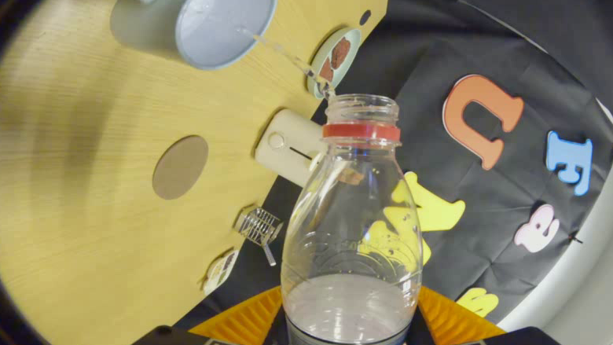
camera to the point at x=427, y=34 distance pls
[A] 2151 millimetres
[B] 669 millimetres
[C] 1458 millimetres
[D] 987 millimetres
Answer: [B]
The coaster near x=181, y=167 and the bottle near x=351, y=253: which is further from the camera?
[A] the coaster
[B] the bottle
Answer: [A]
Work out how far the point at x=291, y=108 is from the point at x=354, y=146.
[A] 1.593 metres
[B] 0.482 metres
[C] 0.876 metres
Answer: [B]
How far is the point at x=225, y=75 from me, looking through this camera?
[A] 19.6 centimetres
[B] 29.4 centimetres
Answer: [B]
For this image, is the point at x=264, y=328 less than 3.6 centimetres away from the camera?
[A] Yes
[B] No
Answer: [B]
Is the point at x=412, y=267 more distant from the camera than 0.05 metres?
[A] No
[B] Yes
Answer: [B]
